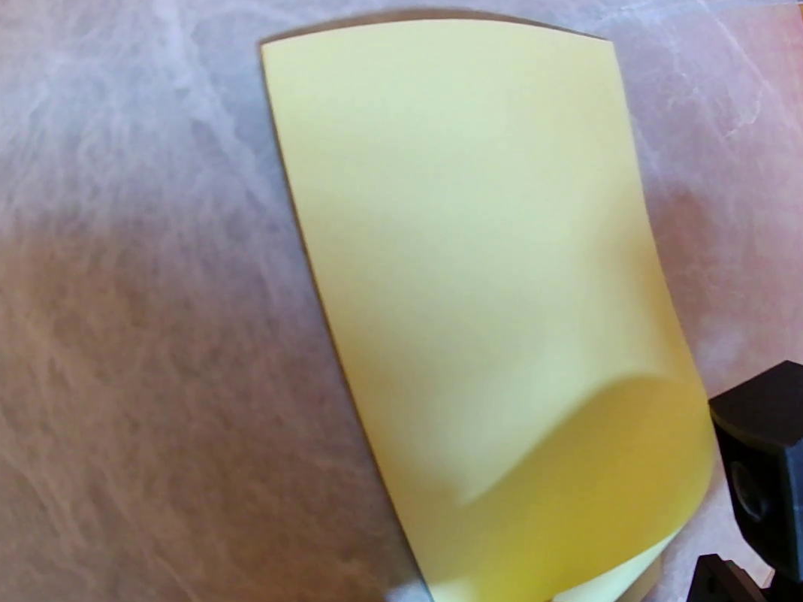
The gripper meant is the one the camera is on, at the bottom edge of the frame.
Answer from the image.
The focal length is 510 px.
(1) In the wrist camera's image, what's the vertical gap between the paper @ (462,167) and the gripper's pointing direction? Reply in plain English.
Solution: In the gripper frame, the vertical correction needed to align with the paper @ (462,167) is 7.5 centimetres up.
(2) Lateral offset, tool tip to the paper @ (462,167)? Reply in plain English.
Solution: Relative to the jaws, the side-to-side position of the paper @ (462,167) is 0.7 centimetres right.
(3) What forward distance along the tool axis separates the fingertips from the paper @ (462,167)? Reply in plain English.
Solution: Projected onto the approach axis, the distance from the fingertips to the paper @ (462,167) comes to 3.3 centimetres.
